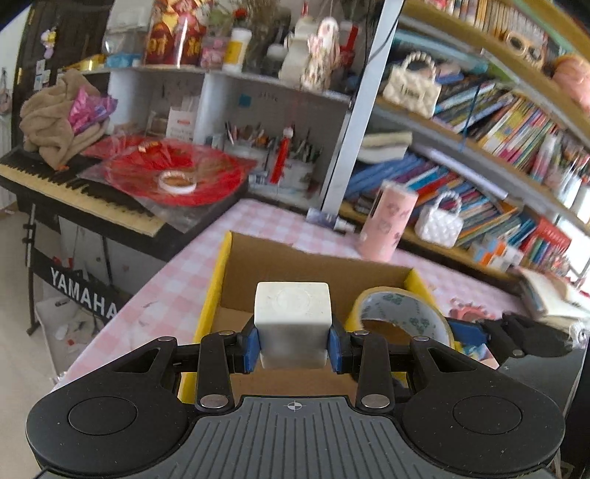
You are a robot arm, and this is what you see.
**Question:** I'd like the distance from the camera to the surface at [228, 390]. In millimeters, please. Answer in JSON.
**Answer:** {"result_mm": 65}

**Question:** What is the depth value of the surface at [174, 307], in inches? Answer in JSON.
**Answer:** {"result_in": 12.9}

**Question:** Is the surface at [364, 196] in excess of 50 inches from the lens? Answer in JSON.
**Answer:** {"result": false}

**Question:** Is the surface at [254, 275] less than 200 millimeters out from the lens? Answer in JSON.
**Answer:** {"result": false}

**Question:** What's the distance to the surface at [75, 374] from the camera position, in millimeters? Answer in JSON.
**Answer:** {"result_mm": 199}

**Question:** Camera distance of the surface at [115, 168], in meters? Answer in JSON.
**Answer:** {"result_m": 0.490}

